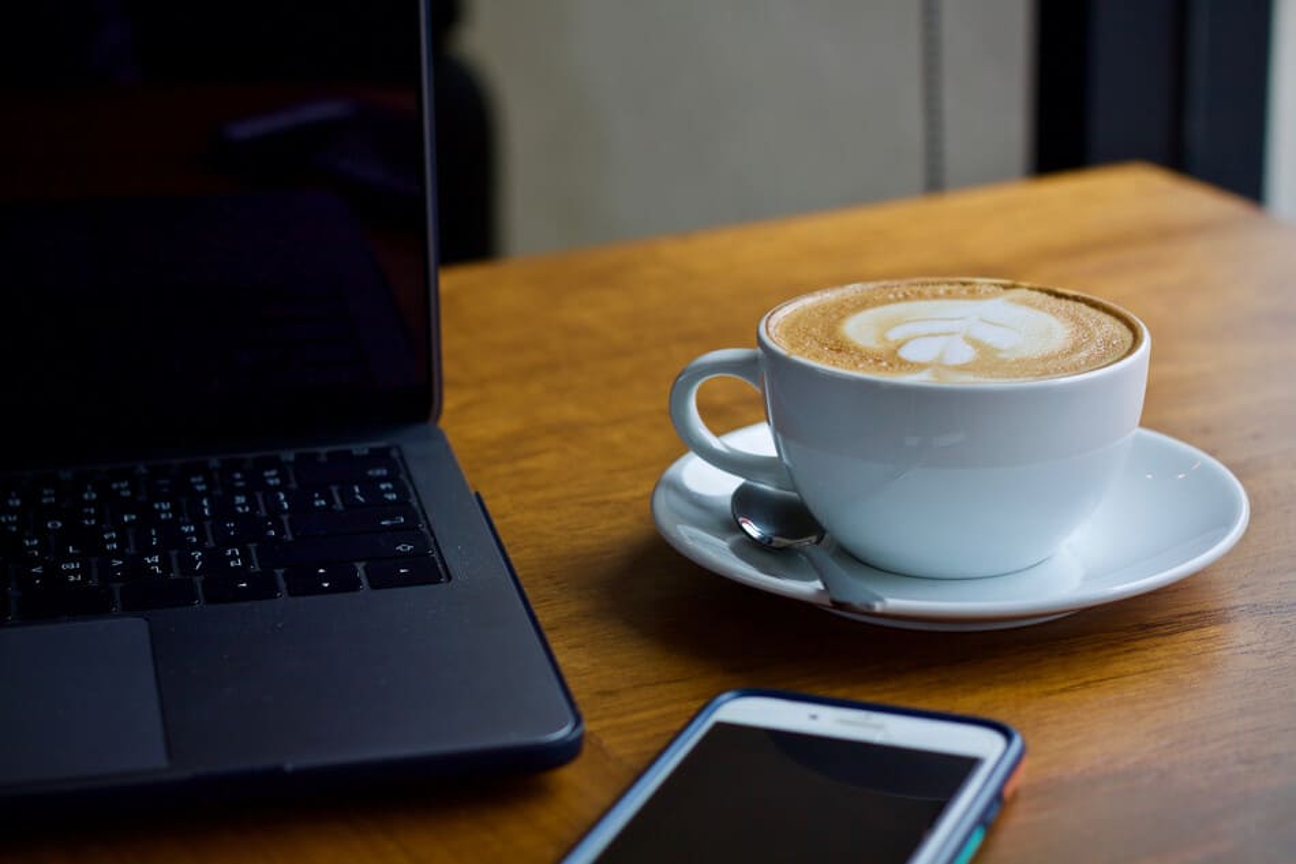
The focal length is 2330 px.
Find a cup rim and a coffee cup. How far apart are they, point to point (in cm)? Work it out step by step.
Cup rim: at (958, 385), depth ≈ 56.3 cm
Coffee cup: at (936, 418), depth ≈ 56.7 cm
Offset across the image ≈ 0.9 cm
Depth offset = 56.7 - 56.3 = 0.4 cm
Total distance = sqrt(offset across the image^2 + depth offset^2) = sqrt(0.9^2 + 0.4^2) = 1.0 cm
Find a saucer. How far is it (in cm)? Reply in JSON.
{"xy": [1082, 575], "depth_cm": 59.0}
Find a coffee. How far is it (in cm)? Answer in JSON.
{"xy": [955, 330], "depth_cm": 60.5}
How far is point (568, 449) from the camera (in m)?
0.730
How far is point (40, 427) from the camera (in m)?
0.701
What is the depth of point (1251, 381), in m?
0.764
